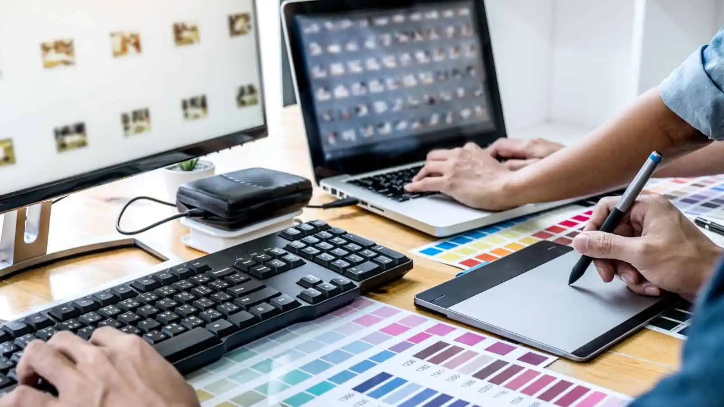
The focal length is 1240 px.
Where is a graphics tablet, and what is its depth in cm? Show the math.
Position in the image: (545, 302)
Edges: (417, 295), (675, 304)
Apparent size = sqrt((675 - 417)**2 + (304 - 295)**2) = 258 px
Actual size ~ 23.9 cm
Distance from the camera = focal length * actual size / apparent size = 1240 * 23.9 / 258 = 114.9 cm
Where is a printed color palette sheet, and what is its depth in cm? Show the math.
Position in the image: (387, 366)
Edges: (188, 377), (626, 399)
Apparent size = sqrt((626 - 188)**2 + (399 - 377)**2) = 439 px
Actual size ~ 37.2 cm
Distance from the camera = focal length * actual size / apparent size = 1240 * 37.2 / 439 = 105.1 cm
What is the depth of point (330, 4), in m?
1.477
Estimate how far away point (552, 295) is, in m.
1.161
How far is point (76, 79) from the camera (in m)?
1.194
